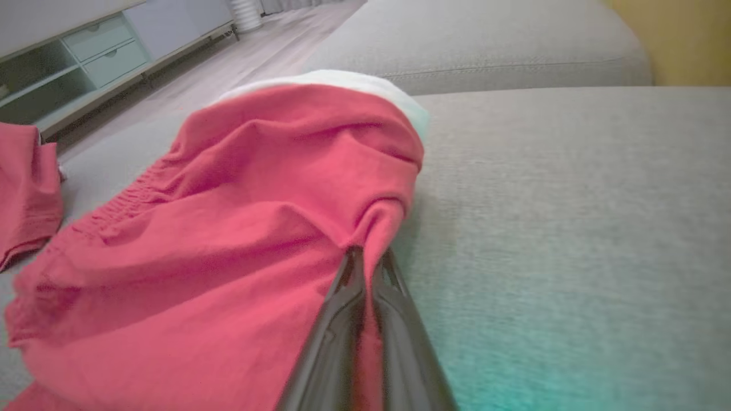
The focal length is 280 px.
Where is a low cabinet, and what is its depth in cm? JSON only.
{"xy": [85, 52], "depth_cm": 152.9}
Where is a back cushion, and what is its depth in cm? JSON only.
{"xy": [486, 45], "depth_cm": 38.2}
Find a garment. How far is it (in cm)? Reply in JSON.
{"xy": [228, 239], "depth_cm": 10.9}
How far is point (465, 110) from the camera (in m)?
0.21
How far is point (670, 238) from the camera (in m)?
0.11
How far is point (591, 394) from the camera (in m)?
0.08
